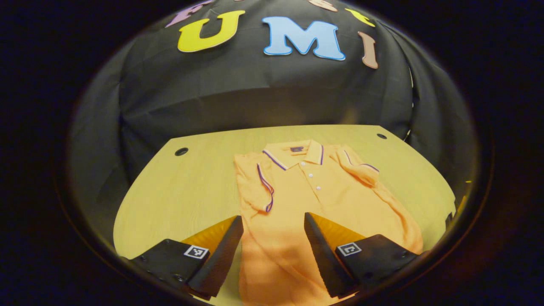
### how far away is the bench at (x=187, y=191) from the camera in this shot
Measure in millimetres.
270

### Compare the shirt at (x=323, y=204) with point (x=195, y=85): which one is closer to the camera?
shirt at (x=323, y=204)

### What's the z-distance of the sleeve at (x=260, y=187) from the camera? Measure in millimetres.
269

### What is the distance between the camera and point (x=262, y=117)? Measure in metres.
0.557

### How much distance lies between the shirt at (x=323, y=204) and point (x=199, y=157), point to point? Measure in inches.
14.9

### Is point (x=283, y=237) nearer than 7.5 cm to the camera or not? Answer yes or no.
No.

